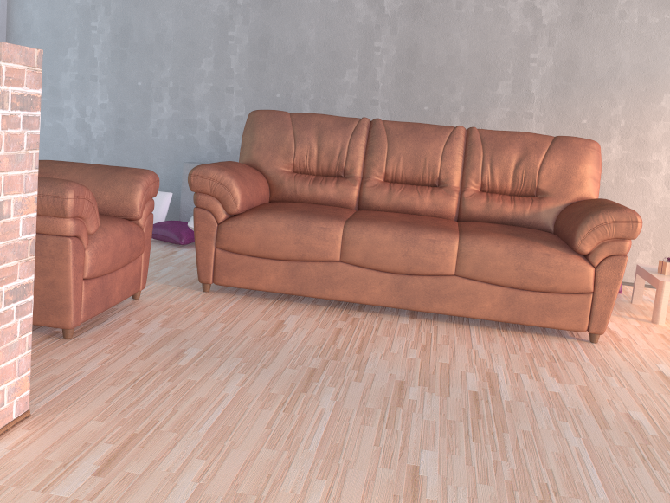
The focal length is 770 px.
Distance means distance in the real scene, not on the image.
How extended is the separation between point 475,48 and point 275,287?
95.1 inches

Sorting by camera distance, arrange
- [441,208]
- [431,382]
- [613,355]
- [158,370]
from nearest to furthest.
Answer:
[158,370] → [431,382] → [613,355] → [441,208]

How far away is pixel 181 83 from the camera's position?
5533mm

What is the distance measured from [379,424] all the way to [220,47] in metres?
3.74

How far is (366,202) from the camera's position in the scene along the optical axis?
14.2 ft

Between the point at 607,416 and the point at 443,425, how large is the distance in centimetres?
64

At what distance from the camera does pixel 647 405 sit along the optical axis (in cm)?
290

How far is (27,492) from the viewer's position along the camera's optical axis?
1817 mm

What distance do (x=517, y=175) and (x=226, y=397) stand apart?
2.41m

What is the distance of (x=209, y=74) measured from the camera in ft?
18.0

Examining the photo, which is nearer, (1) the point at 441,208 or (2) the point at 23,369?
(2) the point at 23,369

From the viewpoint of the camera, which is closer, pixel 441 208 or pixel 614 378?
pixel 614 378

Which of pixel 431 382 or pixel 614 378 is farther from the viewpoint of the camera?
pixel 614 378

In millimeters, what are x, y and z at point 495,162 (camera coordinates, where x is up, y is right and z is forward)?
(498, 894, 4306)

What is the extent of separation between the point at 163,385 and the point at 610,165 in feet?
12.2

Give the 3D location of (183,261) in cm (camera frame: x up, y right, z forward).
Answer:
(-6, -92, 465)

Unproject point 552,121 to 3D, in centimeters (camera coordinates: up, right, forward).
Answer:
(88, 147, 522)

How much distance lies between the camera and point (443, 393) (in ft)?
9.19

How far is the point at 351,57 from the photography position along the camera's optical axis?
534 centimetres

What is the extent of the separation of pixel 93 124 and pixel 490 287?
3.41 meters

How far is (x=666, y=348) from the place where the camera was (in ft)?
12.3

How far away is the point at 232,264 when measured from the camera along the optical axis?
387cm

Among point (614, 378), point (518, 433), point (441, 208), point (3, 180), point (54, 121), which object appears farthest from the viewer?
point (54, 121)
